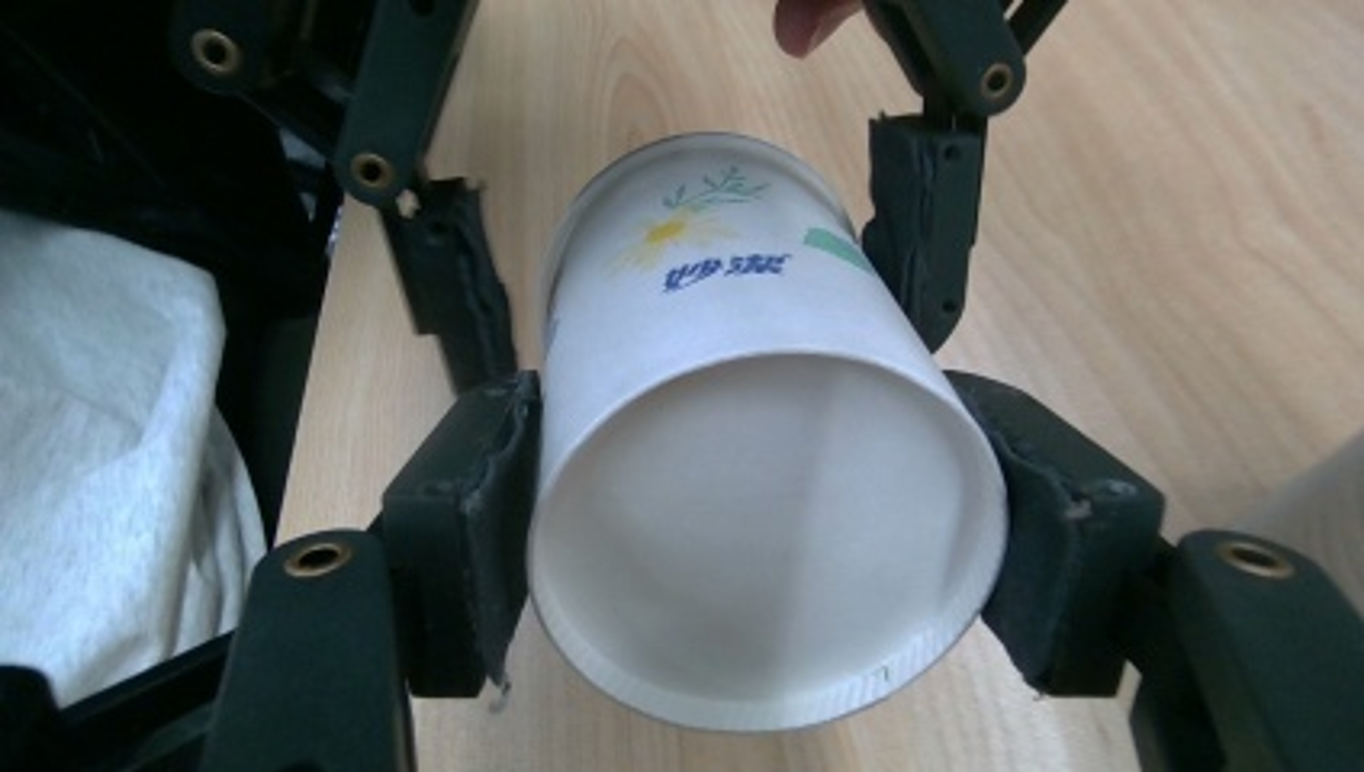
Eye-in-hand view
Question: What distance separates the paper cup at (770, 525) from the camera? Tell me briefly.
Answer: The paper cup at (770, 525) sits 7.4 cm from the camera.

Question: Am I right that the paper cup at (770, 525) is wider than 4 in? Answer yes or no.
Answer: no

